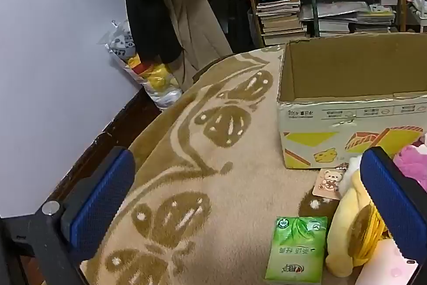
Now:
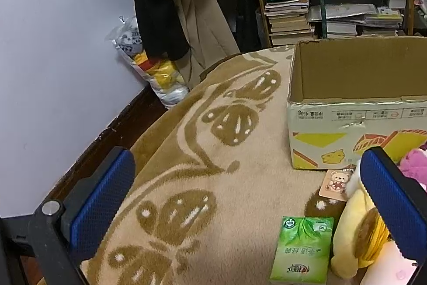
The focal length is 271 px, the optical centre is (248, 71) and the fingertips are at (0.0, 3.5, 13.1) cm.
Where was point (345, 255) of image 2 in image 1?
[339, 253]
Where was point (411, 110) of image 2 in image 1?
[402, 107]
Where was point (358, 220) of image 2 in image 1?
[351, 219]
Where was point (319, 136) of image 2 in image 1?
[310, 135]
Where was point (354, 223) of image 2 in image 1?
[347, 222]
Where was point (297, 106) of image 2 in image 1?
[287, 106]
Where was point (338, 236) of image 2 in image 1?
[331, 235]
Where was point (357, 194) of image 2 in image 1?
[350, 192]
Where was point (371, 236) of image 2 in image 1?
[365, 234]
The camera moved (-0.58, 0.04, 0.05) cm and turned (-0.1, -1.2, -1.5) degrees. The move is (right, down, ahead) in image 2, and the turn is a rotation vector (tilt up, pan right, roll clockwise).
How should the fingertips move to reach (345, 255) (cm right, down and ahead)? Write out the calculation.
Same point in image 1: (339, 253)
Lens distortion: too large to triangulate
Depth ≈ 18.6 cm
Right of the camera ≈ 8.6 cm
Down from the camera ≈ 16.1 cm
Offset = (right, down, depth) - fingertips = (8.6, 16.1, 18.6) - (0.0, 3.5, 13.1) = (8.6, 12.6, 5.5) cm
Between the fingers? no
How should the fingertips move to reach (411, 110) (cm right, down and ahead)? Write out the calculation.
Same point in image 1: (402, 107)
Lens distortion: too large to triangulate
Depth ≈ 23.6 cm
Right of the camera ≈ 16.5 cm
Down from the camera ≈ 4.0 cm
Offset = (right, down, depth) - fingertips = (16.5, 4.0, 23.6) - (0.0, 3.5, 13.1) = (16.5, 0.5, 10.5) cm
Between the fingers? no
